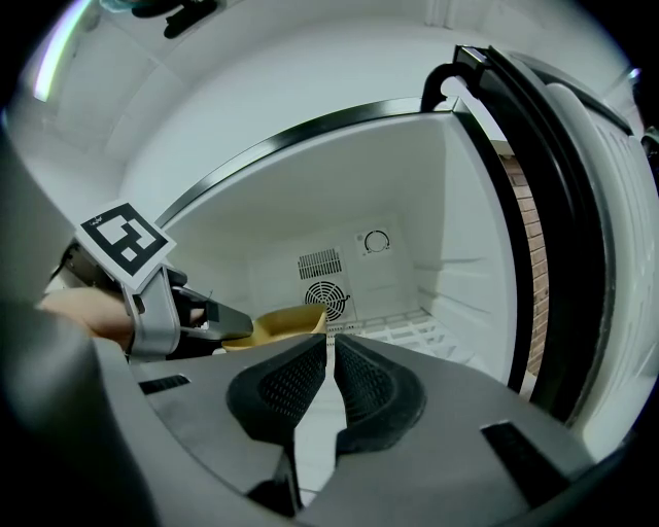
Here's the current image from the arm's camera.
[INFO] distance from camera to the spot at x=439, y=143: 9.2 cm.
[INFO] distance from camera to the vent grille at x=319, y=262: 32.6 cm.
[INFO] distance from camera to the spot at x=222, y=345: 13.2 cm.
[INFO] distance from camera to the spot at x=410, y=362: 6.3 cm.
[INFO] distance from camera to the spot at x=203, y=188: 12.5 cm.
